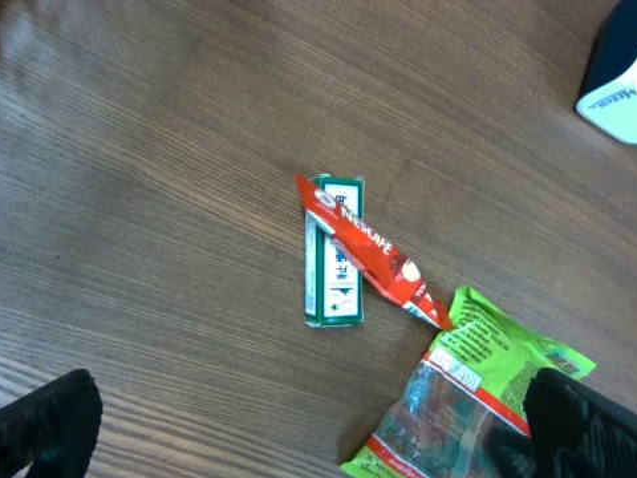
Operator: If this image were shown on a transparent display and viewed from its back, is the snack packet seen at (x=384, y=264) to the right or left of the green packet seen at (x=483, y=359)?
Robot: right
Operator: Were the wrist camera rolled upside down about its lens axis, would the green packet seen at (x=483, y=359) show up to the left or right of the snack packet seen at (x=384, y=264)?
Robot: left
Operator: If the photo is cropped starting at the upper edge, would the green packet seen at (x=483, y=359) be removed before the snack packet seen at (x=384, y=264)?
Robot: no
